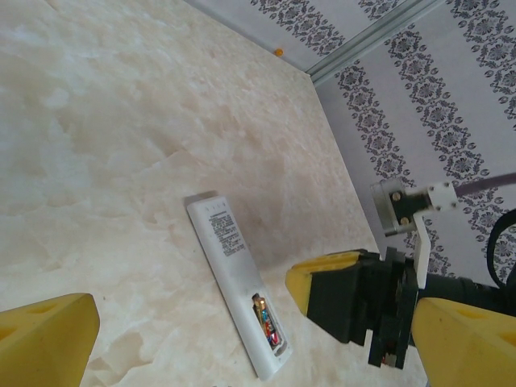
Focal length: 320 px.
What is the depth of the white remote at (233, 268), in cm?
30.4
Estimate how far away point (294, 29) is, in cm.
66.3
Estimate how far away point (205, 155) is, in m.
0.368
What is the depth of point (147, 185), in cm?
28.8
